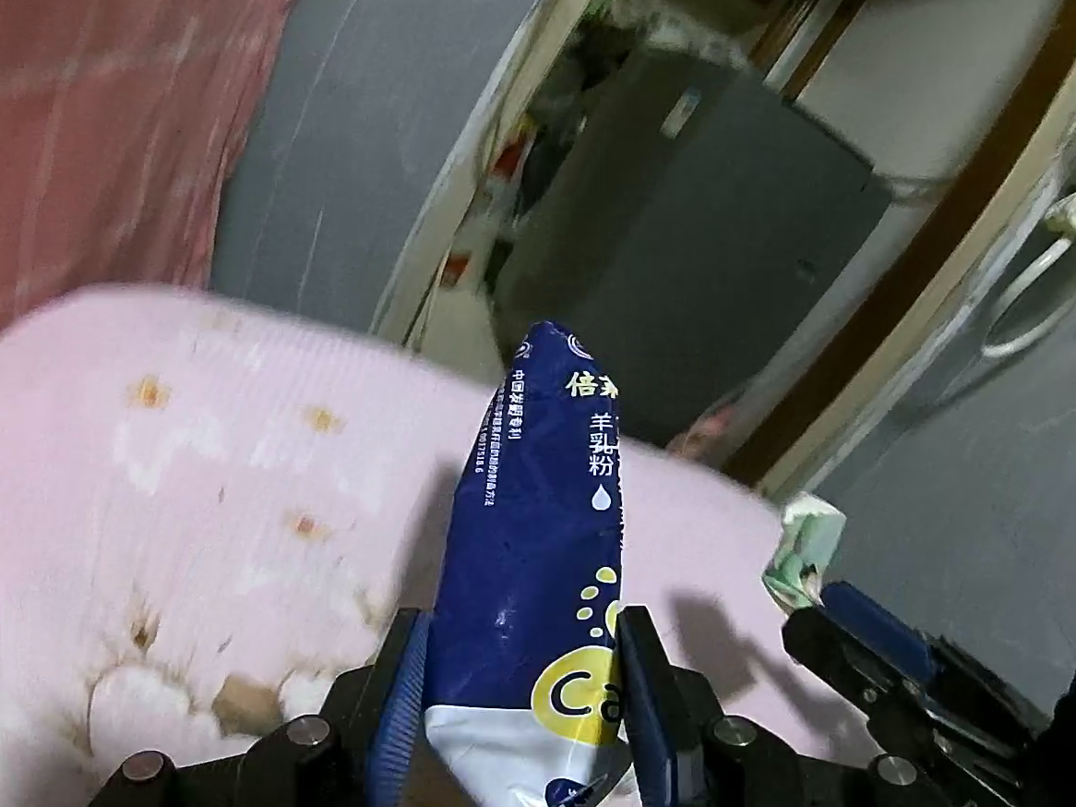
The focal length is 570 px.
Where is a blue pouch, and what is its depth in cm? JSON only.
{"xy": [520, 649], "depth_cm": 11.5}
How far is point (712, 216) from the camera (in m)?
0.927
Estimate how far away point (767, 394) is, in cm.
117.9
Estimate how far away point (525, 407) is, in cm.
16.7
